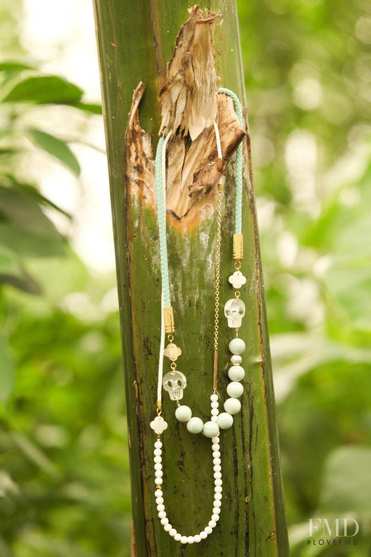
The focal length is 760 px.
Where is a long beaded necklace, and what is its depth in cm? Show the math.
Pixel: (171, 349)
Edge pixels: (192, 541), (219, 88)
Size in pixels = √((219 - 192)² + (541 - 88)²) = 454 px
True size ≈ 39.7 cm
Depth = focal length × true size / size in pixels = 760 × 39.7 / 454 = 66.5 cm
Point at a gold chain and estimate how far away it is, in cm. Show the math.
Pixel: (217, 281)
Edge pixels: (215, 389), (220, 185)
Size in pixels = √((220 - 215)² + (389 - 185)²) = 204 px
True size ≈ 18.0 cm
Depth = focal length × true size / size in pixels = 760 × 18.0 / 204 = 67.1 cm
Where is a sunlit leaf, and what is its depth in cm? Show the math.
Pixel: (55, 148)
Edge pixels: (29, 128), (80, 168)
Size in pixels = √((80 - 29)² + (168 - 128)²) = 65 px
True size ≈ 7.3 cm
Depth = focal length × true size / size in pixels = 760 × 7.3 / 65 = 85.4 cm
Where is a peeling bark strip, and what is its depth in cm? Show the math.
Pixel: (186, 127)
Edge pixels: (174, 225), (200, 9)
Size in pixels = √((200 - 174)² + (225 - 9)²) = 218 px
True size ≈ 18.9 cm
Depth = focal length × true size / size in pixels = 760 × 18.9 / 218 = 65.9 cm
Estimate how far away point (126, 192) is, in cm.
67.5
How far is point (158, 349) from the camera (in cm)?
67.4
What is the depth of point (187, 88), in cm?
64.1
